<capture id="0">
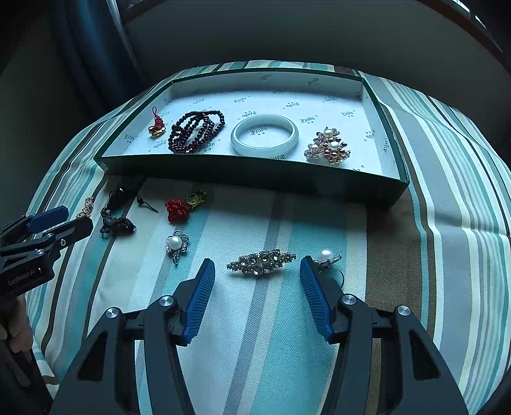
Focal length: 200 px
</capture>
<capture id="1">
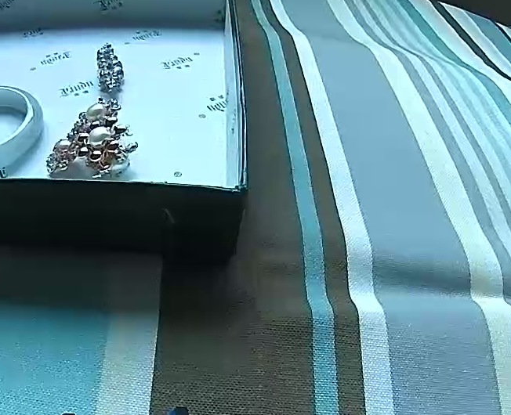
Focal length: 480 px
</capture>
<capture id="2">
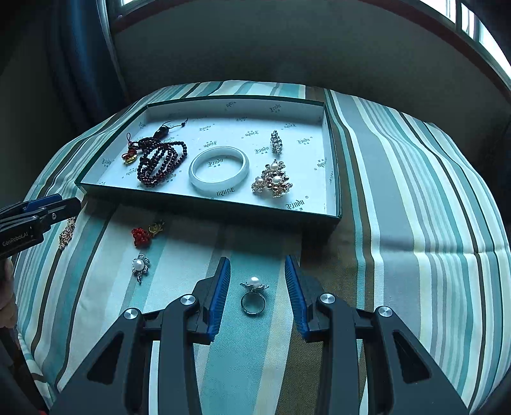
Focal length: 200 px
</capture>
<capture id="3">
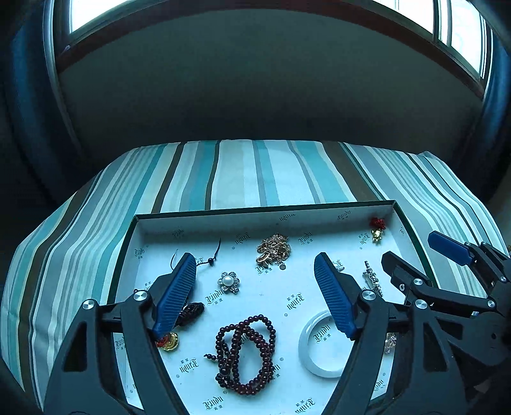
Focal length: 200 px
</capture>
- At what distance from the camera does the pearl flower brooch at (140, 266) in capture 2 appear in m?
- 0.151 m
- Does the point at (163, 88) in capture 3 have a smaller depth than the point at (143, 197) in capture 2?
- Nope
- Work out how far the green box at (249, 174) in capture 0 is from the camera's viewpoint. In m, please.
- 0.146 m
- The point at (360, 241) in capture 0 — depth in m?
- 0.128 m
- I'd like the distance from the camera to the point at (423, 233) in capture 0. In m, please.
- 0.119 m
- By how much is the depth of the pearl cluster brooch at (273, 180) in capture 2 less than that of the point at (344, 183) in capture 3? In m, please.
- 0.121 m
